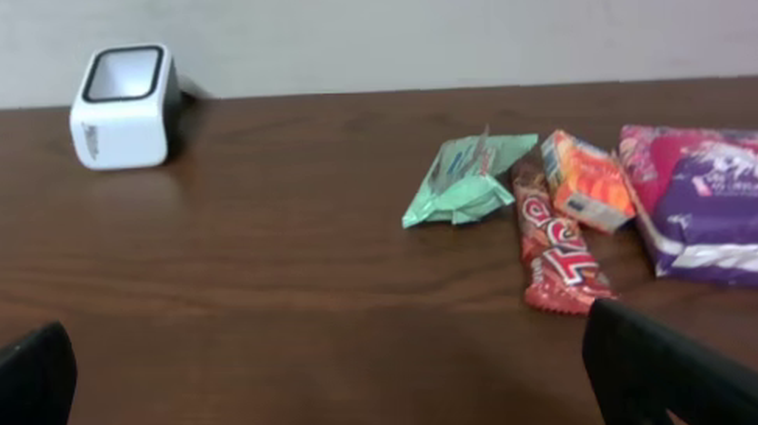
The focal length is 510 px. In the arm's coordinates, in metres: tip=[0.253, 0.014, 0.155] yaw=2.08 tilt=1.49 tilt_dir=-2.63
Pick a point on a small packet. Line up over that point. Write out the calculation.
Small packet: pixel (567, 284)
Spot straight below the gripper: below the image
Gap right in the image ≈ 0.142 m
Gap up in the image ≈ 0.165 m
Image right, in the arm's axes = (cos(yaw), sin(yaw)) = (cos(2.08), sin(2.08)) = (-0.487, 0.873)
Image up, in the arm's axes = (-sin(yaw), cos(yaw)) = (-0.873, -0.487)
Move = gap right × image right + gap up × image up = 0.142 × (-0.487, 0.873) + 0.165 × (-0.873, -0.487) = (-0.213, 0.044) m
Goal = tip + move = (0.253, 0.014) + (-0.213, 0.044) = (0.040, 0.058) m
Distance to move = √((-0.213)² + 0.044²) = 0.217 m
Lined up before the move (within 0.02 m)? 0.217 ≥ 0.02, so no
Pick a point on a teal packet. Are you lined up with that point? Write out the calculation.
Teal packet: pixel (461, 192)
Spot straight below the gripper: below the image
Gap right in the image ≈ 0.098 m
Gap up in the image ≈ 0.248 m
Image right, in the arm's axes = (cos(yaw), sin(yaw)) = (cos(2.08), sin(2.08)) = (-0.487, 0.873)
Image up, in the arm's axes = (-sin(yaw), cos(yaw)) = (-0.873, -0.487)
Move = gap right × image right + gap up × image up = 0.098 × (-0.487, 0.873) + 0.248 × (-0.873, -0.487) = (-0.264, -0.035) m
Goal = tip + move = (0.253, 0.014) + (-0.264, -0.035) = (-0.011, -0.021) m
Distance to move = √((-0.264)² + (-0.035)²) = 0.266 m
Lined up (within 0.02 m)? 0.266 ≥ 0.02, so no
